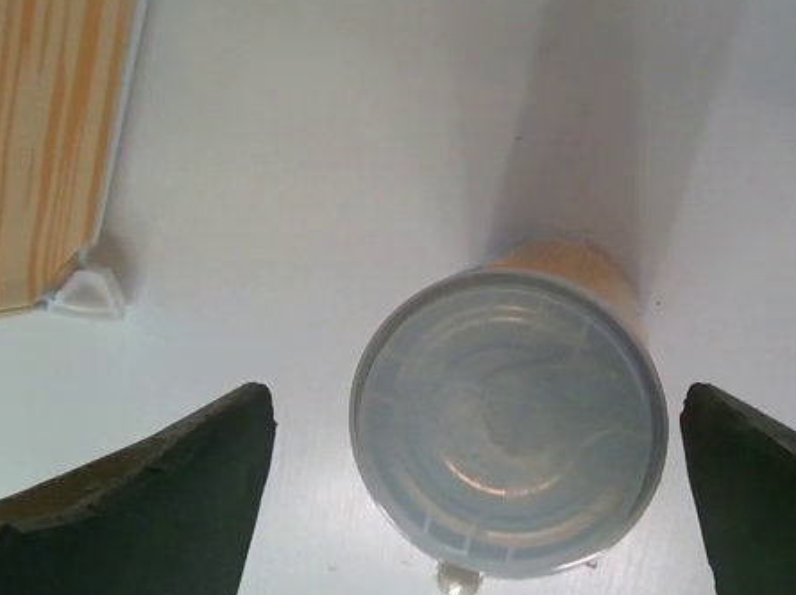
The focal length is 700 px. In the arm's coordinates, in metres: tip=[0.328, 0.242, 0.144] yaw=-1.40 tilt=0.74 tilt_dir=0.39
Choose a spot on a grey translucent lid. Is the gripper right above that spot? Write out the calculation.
Grey translucent lid: at (508, 406)
Where the gripper would land: (476, 396)
Offset right in the image ≈ 0.008 m
Offset up in the image ≈ 0.002 m
Image right, in the arm's axes = (cos(yaw), sin(yaw)) = (cos(-1.40), sin(-1.40)) = (0.170, -0.985)
Image up, in the arm's axes = (-sin(yaw), cos(yaw)) = (0.985, 0.170)
Move = offset right × image right + offset up × image up = 0.008 × (0.170, -0.985) + 0.002 × (0.985, 0.170) = (0.003, -0.008) m
Goal = tip + move = (0.328, 0.242) + (0.003, -0.008) = (0.331, 0.234) m
Distance to move = √(0.003² + (-0.008)²) = 0.009 m
Lined up (within 0.02 m)? 0.009 < 0.02, so yes
